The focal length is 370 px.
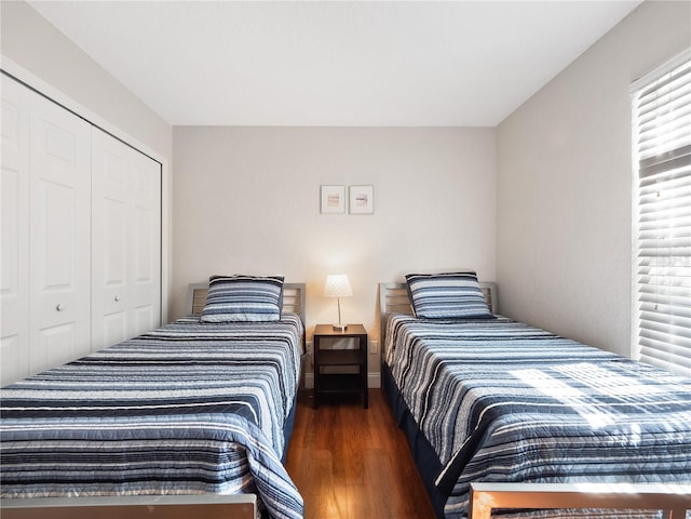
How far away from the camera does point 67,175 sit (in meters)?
2.03

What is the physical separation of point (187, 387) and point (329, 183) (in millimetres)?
2345

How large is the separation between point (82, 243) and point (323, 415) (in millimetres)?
1977

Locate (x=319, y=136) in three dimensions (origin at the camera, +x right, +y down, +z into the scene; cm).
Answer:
(-24, -112, 336)

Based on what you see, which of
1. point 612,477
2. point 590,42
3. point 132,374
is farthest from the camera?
point 590,42

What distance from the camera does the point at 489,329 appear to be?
2527mm

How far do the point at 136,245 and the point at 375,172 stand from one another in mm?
2071

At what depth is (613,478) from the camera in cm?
110

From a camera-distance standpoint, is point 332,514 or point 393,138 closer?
point 332,514

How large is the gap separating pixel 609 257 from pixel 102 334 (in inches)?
122

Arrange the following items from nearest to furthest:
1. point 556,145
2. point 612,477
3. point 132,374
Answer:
point 612,477 → point 132,374 → point 556,145

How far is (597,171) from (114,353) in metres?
2.85

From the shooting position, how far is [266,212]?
3.36m

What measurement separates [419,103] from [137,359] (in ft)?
8.42

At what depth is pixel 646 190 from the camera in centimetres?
182

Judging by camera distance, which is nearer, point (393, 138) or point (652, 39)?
point (652, 39)

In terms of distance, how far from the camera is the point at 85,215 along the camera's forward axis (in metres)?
2.18

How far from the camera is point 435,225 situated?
134 inches

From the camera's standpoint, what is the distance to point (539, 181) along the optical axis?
2.73 meters

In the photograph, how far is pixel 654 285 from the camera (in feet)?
5.78

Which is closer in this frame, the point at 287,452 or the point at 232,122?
the point at 287,452

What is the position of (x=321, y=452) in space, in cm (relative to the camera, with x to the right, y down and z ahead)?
(-15, 118, 224)

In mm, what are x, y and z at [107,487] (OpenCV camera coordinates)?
(-689, 658, 1063)
